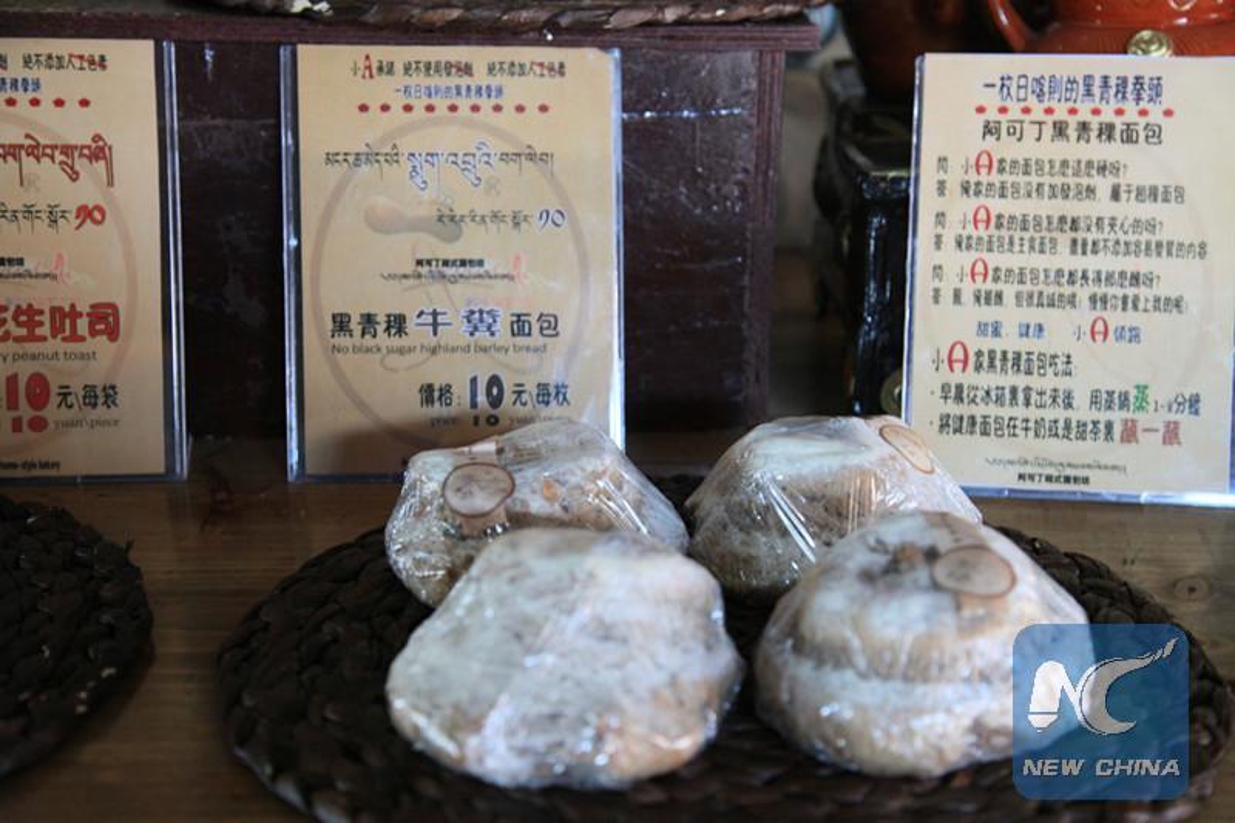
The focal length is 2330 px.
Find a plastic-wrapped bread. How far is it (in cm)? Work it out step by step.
Location: (568, 663)
Edge pixels: (386, 694), (726, 635)
Apparent span = √((726 − 386)² + (694 − 635)²) = 345 px
True span ≈ 11.8 cm
Depth = focal length × true span / apparent span = 2330 × 11.8 / 345 = 79.7 cm
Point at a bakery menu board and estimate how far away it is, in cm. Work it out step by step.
Location: (448, 247)
Edge pixels: (395, 473), (479, 47)
Apparent span = √((479 − 395)² + (473 − 47)²) = 434 px
True span ≈ 20.0 cm
Depth = focal length × true span / apparent span = 2330 × 20.0 / 434 = 107.4 cm
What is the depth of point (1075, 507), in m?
1.072
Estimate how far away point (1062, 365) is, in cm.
106.3
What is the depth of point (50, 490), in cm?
107.5
